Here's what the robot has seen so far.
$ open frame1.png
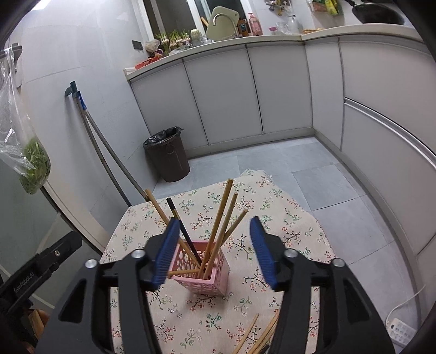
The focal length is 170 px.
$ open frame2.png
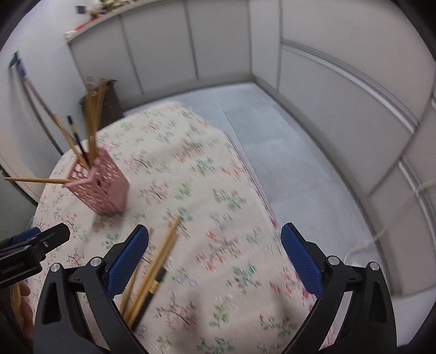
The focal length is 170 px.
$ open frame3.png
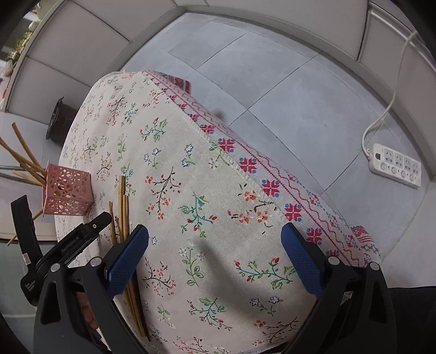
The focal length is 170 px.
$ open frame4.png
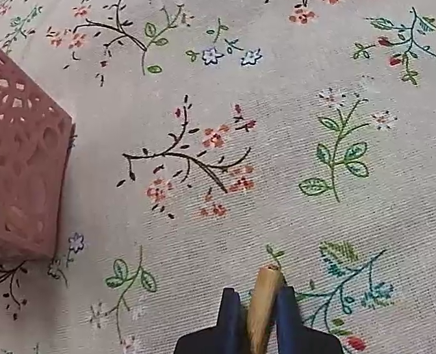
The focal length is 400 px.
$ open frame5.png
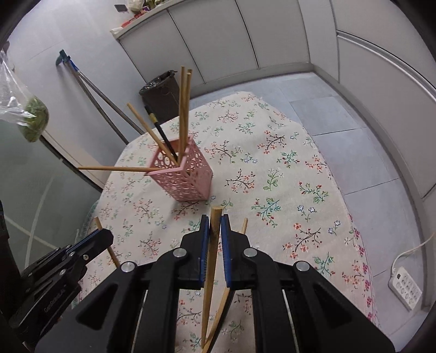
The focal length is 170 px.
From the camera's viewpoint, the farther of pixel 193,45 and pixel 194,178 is pixel 193,45.
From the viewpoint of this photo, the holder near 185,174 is 10 inches away.
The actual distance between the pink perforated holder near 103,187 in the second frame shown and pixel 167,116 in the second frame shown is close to 11 inches.
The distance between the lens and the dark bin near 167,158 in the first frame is 39 inches.
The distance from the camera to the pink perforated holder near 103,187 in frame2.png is 9 inches.
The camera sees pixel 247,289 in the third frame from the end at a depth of 5 inches.
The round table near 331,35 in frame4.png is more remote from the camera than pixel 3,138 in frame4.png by 1 inch.
